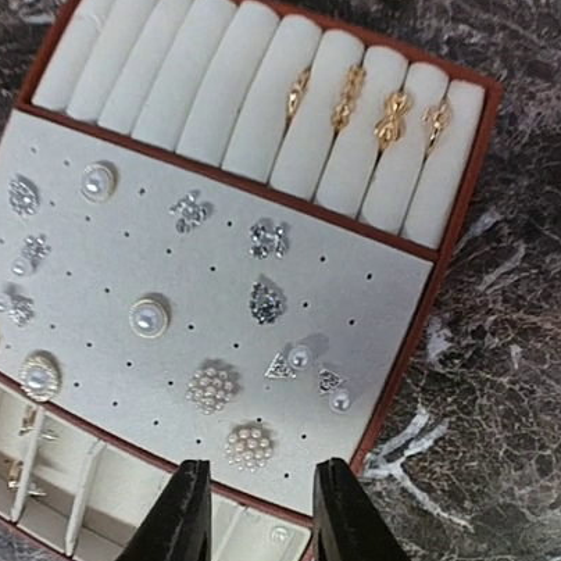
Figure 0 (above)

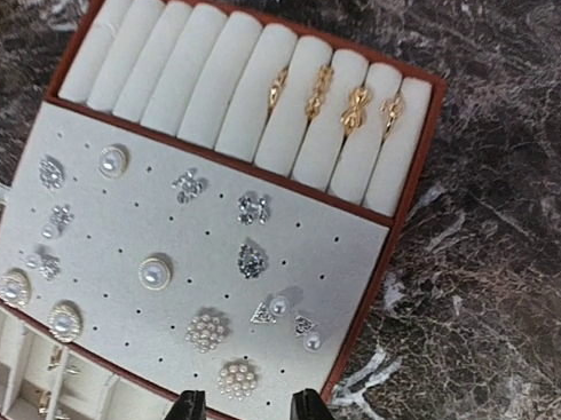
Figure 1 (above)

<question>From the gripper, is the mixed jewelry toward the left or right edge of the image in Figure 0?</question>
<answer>Left.</answer>
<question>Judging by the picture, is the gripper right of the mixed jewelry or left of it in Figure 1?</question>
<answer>Right.</answer>
